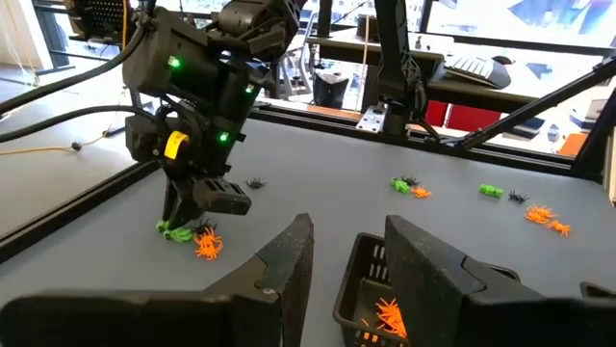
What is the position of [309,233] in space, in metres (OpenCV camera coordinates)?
(0.000, 0.016, 0.090)

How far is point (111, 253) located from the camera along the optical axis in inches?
13.99

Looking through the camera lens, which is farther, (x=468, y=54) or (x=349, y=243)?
(x=468, y=54)

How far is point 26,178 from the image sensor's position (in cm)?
196.5

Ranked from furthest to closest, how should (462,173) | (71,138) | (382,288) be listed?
(71,138)
(462,173)
(382,288)

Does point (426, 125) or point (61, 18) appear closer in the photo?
point (426, 125)

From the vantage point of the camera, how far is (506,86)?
959 millimetres

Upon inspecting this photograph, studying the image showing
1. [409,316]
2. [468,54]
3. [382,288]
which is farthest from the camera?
[468,54]

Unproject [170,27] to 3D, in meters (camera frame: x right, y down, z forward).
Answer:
(-0.123, -0.130, 0.271)

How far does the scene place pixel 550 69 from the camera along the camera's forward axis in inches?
111.30

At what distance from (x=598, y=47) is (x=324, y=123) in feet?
10.691

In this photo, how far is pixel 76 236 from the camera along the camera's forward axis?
373 mm

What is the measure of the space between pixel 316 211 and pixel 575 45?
3438 mm

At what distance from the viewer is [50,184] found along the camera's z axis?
1.921 meters

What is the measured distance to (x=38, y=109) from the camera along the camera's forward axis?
2.897 metres

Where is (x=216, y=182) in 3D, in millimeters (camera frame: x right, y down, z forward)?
(-99, 6, 324)

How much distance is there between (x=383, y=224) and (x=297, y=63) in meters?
2.472

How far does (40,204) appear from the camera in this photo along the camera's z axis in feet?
5.752

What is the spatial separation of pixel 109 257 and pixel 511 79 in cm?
122.2

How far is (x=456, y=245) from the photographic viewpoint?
40.9 cm

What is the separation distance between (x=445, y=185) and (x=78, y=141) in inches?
110.77

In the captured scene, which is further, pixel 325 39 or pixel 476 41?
pixel 476 41
